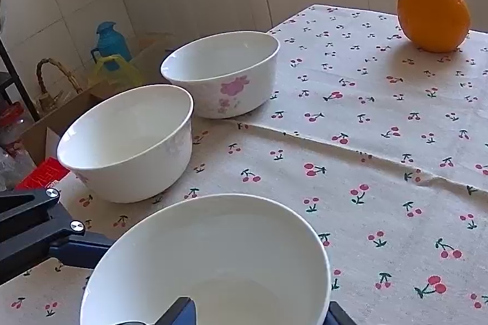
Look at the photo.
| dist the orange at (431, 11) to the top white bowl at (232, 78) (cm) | 22 |
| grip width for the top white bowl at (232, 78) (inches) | 3 |
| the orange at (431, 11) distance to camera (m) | 0.35 |
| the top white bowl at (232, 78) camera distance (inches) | 12 |
